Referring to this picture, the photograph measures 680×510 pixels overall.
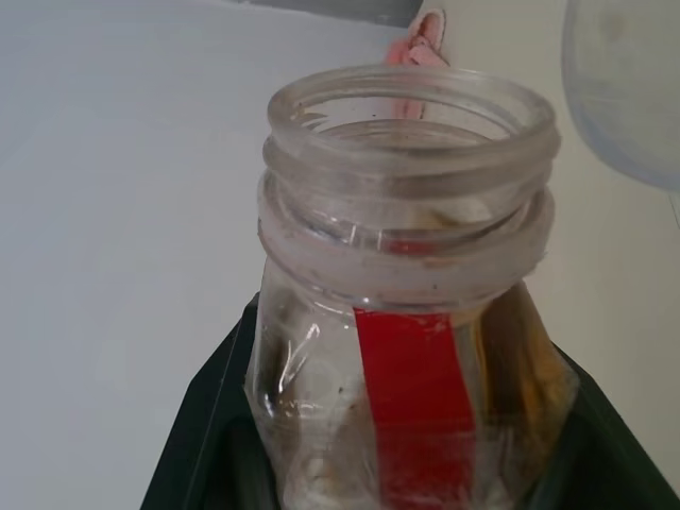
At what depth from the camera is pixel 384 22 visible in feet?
2.589

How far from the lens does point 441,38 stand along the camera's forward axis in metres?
0.612

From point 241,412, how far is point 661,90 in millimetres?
306

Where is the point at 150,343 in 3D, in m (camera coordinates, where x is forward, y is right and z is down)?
(0.475, -0.217, 0.096)

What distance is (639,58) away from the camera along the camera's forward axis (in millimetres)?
266

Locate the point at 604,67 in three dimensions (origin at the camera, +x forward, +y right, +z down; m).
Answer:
(0.293, 0.186, -0.137)

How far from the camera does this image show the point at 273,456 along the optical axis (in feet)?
0.207

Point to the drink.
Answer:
[520,368]

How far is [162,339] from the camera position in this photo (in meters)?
0.479

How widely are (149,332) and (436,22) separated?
60.2cm

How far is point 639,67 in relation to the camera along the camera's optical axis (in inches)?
10.44

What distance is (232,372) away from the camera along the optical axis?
6.8 centimetres

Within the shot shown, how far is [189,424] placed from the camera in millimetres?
61
